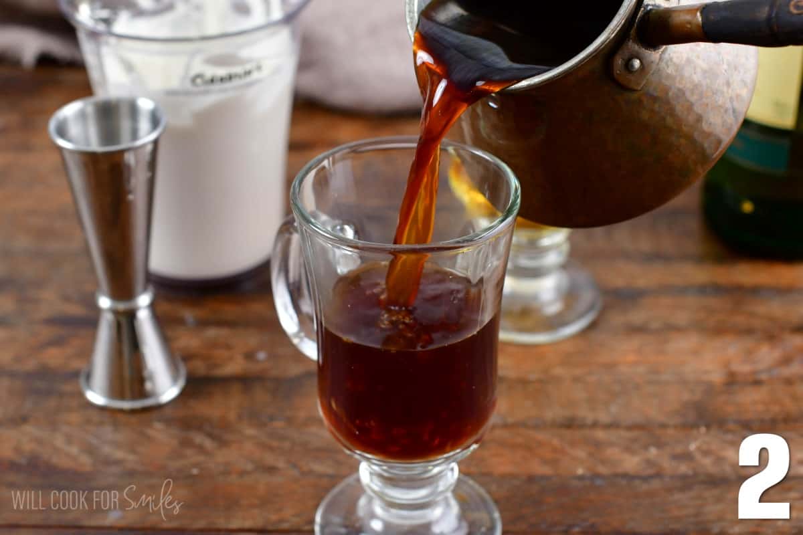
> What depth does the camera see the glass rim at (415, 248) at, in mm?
469 millimeters
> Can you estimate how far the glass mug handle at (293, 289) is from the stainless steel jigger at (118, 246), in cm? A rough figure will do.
8 centimeters
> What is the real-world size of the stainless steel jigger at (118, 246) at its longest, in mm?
118 millimeters
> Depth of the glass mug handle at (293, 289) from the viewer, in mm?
548 millimeters
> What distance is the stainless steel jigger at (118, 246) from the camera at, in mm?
580 millimeters
